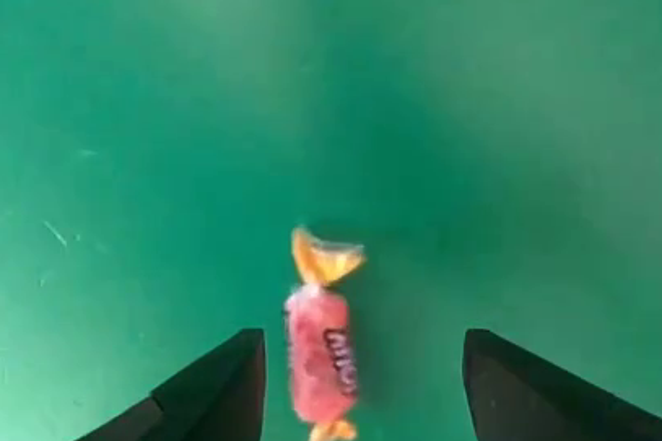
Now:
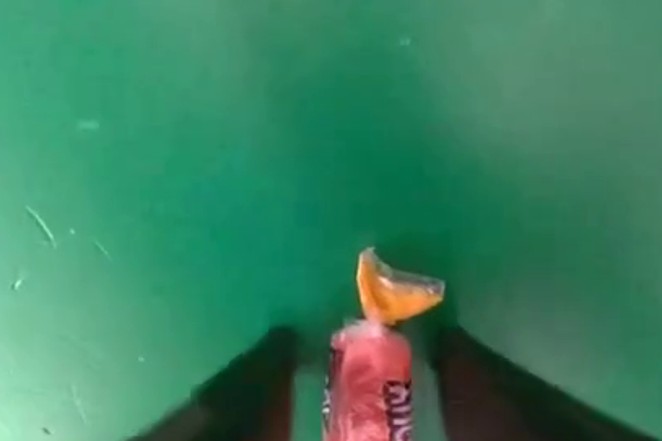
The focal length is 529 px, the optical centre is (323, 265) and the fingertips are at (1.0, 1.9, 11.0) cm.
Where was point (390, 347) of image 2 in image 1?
[326, 303]
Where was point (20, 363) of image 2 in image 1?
[51, 348]
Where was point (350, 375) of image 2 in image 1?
[297, 329]
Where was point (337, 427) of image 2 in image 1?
[295, 374]
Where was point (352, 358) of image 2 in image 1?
[297, 316]
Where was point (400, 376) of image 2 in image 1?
[336, 325]
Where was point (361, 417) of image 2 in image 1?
[311, 363]
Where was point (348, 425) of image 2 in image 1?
[303, 371]
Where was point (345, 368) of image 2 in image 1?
[294, 324]
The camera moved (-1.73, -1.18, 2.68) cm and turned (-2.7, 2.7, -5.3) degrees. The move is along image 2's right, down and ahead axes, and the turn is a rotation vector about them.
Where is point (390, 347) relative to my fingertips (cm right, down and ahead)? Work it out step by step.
In image 1: (326, 303)
Lens distortion: small
Corrected for the turn = (326, 303) rotated by (2.7, -2.7, 5.3) degrees = (299, 277)
Shift in x = 299 - 390 = -91 px
Pixels from centre = 299 - 323 = -24 px
Depth = (focal length * move right - pixels from centre * move ahead) / shift = (529 * (-1.73) - (-24) * 2.68) / (-91) = (-915.17 - (-64.32)) / (-91) = -850.85 / (-91) = 9.3 cm
Right of the camera = (x - centre x) * depth / focal length = (390 - 323) * 9.3 / 529 = 1.2 cm
Down from the camera = (y - centre y) * depth / focal length = (347 - 265) * 9.3 / 529 = 1.4 cm
Offset = (right, down, depth) - fingertips = (1.2, 1.4, 9.3) - (1.0, 1.9, 11.0) = (0.2, -0.5, -1.7) cm
Is that point where the fingertips would close? yes
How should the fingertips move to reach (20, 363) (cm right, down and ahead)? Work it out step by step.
In image 1: (51, 348)
Lens distortion: small
Corrected for the turn = (51, 348) rotated by (2.7, -2.7, 5.3) degrees = (15, 297)
Shift in y = 297 - 363 = -66 px
Pixels from centre = 297 - 265 = 32 px
Depth = (focal length * move down - pixels from centre * move ahead) / shift = (529 * (-1.18) - 32 * 2.68) / (-66) = (-624.22 - 85.76) / (-66) = -709.98 / (-66) = 10.8 cm
Right of the camera = (x - centre x) * depth / focal length = (20 - 323) * 10.8 / 529 = -6.2 cm
Down from the camera = (y - centre y) * depth / focal length = (363 - 265) * 10.8 / 529 = 2.0 cm
Offset = (right, down, depth) - fingertips = (-6.2, 2.0, 10.8) - (1.0, 1.9, 11.0) = (-7.2, 0.1, -0.2) cm
Is that point where the fingertips would close? no
